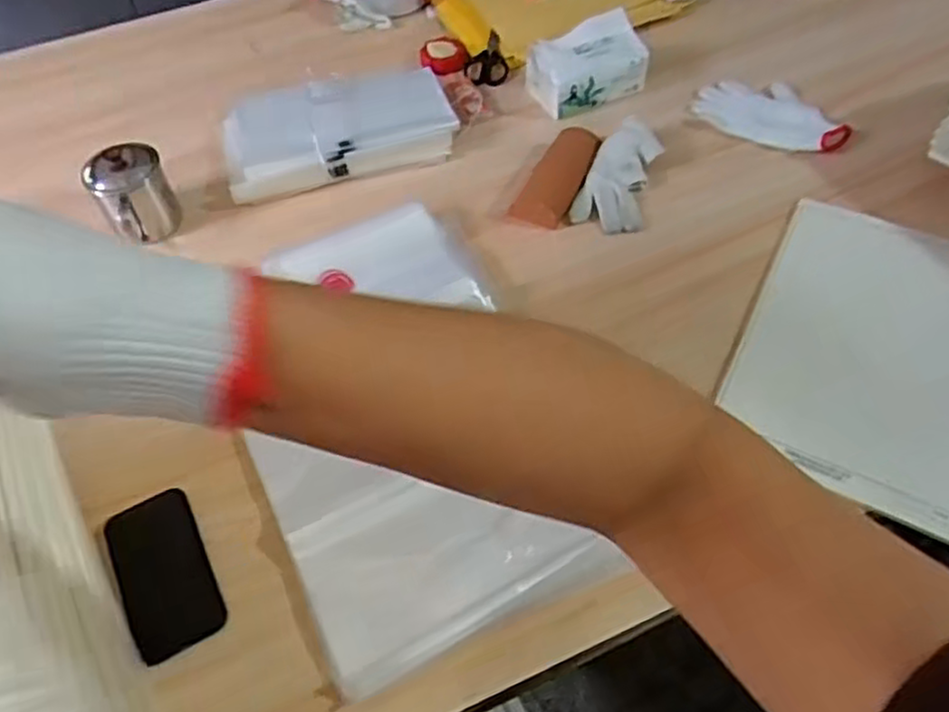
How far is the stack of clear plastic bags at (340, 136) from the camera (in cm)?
96.2
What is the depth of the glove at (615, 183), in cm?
91.1
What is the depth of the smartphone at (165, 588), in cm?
65.9
